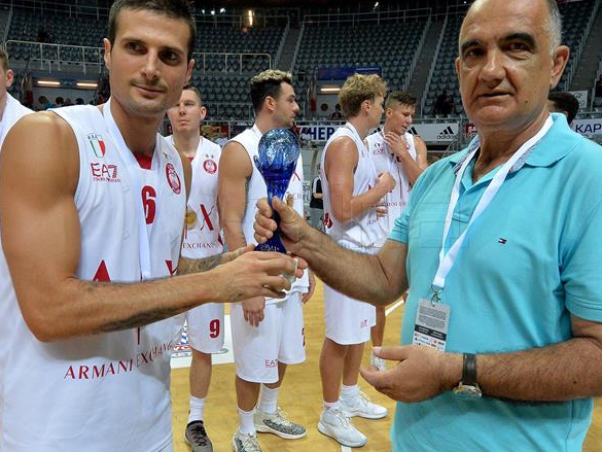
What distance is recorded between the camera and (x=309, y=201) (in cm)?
851

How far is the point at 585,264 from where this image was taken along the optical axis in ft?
3.41

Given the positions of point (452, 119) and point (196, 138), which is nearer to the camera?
point (196, 138)

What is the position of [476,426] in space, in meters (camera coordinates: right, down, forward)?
(0.43, 0.49, 1.18)

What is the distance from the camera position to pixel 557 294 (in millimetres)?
1109

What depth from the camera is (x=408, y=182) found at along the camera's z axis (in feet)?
12.2

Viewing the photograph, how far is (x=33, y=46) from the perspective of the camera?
16.9 meters

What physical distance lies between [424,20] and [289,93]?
21.8m

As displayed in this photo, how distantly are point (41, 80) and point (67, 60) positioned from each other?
1.08 m

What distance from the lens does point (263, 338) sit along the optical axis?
2.79 metres

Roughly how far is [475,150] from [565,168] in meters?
0.32

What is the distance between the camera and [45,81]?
15.1 m

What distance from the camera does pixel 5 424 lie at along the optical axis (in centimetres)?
136

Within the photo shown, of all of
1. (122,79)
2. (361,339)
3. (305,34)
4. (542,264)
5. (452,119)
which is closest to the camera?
(542,264)

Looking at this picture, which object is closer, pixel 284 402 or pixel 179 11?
pixel 179 11

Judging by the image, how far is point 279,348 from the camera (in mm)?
2927

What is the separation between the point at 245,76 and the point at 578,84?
1308 cm

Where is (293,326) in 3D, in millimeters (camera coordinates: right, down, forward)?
(-45, 616, 2919)

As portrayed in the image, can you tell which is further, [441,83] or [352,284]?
[441,83]

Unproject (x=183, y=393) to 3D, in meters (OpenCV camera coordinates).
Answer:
(-0.90, 1.28, 3.64)

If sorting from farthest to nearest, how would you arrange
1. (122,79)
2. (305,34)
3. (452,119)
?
(305,34), (452,119), (122,79)

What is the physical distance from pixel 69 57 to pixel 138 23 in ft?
55.2

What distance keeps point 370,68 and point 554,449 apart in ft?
70.1
